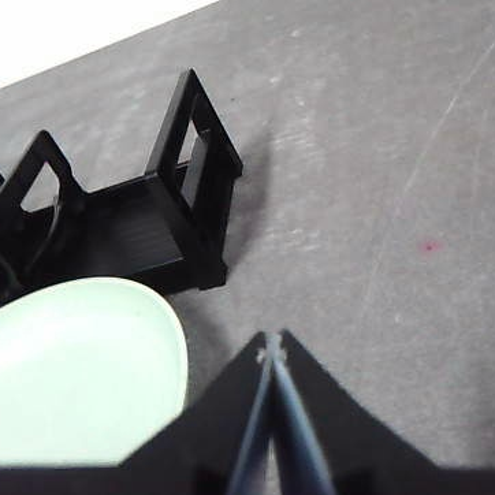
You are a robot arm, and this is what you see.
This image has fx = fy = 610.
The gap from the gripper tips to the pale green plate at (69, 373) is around 219 millimeters.
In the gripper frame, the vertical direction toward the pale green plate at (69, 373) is down.
